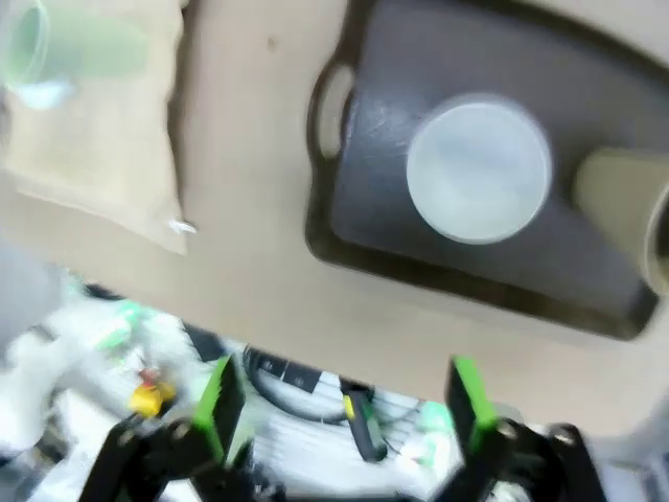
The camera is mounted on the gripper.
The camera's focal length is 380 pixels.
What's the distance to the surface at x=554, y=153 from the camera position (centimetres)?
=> 30.0cm
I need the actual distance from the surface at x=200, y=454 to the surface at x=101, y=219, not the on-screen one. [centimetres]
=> 48.1cm
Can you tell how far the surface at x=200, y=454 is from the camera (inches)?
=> 3.5in
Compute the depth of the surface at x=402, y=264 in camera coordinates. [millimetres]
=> 369mm
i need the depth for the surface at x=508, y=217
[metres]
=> 0.289m
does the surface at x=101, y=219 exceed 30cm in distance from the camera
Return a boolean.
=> true
